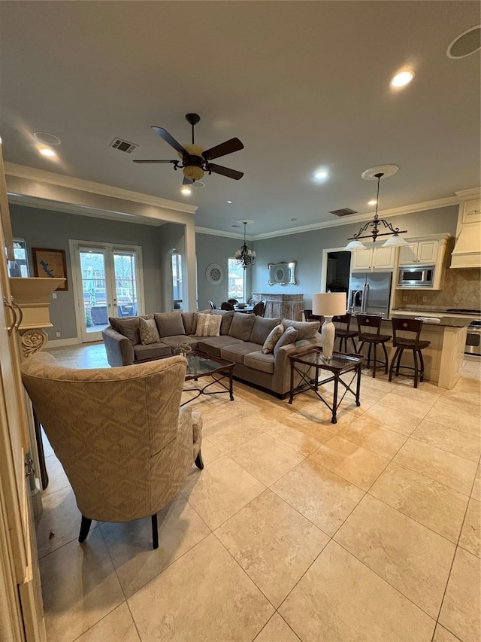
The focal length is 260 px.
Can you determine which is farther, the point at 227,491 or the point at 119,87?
the point at 119,87

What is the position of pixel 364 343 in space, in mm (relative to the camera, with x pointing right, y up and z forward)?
(2105, -382, 4359)

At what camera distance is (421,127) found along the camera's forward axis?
2711 mm

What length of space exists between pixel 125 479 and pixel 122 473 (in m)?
0.04

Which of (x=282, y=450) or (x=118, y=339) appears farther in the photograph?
(x=118, y=339)

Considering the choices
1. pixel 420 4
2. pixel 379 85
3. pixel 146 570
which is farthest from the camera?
pixel 379 85

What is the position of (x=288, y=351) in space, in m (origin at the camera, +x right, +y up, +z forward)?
(0.56, -0.36, 3.02)

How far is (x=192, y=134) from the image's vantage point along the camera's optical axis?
2797 mm

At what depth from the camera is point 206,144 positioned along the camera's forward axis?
10.2 ft

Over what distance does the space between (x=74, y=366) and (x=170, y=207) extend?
3.56m

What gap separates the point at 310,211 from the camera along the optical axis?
5.87 m

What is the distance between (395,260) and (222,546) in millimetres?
5727

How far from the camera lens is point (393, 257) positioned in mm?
5367

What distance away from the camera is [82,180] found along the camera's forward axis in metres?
4.17

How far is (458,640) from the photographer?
1.04 meters

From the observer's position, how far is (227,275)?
8.45 m

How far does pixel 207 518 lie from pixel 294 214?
6029 mm

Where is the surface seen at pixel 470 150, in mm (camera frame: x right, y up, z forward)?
(2777, 2063, 3115)

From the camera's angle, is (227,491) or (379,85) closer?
(227,491)

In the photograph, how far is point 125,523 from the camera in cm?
158

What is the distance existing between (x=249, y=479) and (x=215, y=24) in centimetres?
308

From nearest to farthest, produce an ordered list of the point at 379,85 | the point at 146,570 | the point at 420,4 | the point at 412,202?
the point at 146,570, the point at 420,4, the point at 379,85, the point at 412,202

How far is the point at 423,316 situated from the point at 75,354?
697cm
